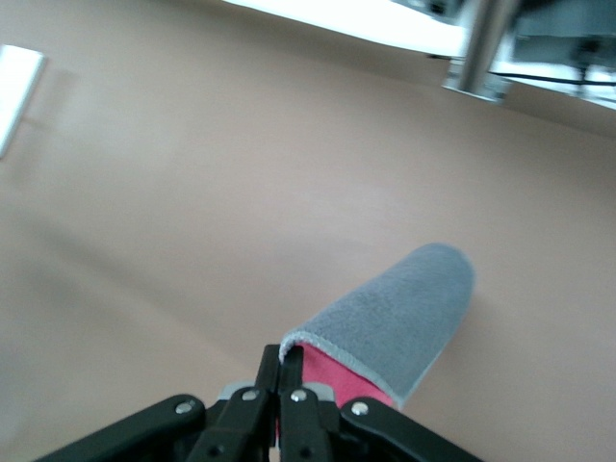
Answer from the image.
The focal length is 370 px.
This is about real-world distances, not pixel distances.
the spot at pixel (28, 268) → the spot at pixel (484, 191) length ... 81.7 cm.
est. distance the spot at pixel (14, 66) to the spot at pixel (465, 439) ... 110.8 cm.
the spot at pixel (164, 424) range from camera ... 10.2 cm.
the spot at pixel (14, 66)-the spot at pixel (484, 191) closer to camera ... The spot at pixel (484, 191).
range to the spot at pixel (465, 439) ... 47.3 cm.
direct distance the spot at pixel (560, 412)–the spot at pixel (164, 424) ... 52.2 cm.
the spot at pixel (88, 429) camera distance ... 61.1 cm.
